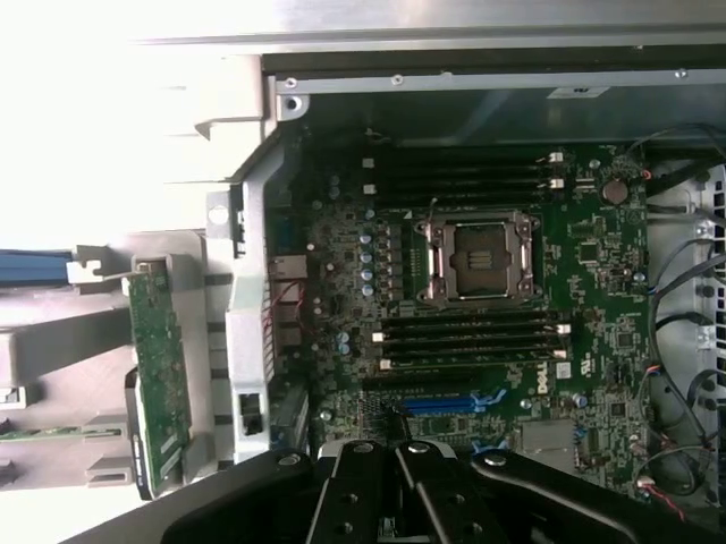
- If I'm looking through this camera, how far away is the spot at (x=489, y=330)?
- Roughly 36.1 cm.
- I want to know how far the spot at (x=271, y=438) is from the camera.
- It's about 21.6 cm away.
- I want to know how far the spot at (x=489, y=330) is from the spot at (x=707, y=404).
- It comes to 19.9 cm.
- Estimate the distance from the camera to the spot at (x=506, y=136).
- About 34.0 cm from the camera.
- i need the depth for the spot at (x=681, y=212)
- The depth is 38.1 cm.
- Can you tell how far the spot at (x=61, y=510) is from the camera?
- 37.5 cm.
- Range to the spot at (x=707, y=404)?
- Somewhere near 37.2 cm.
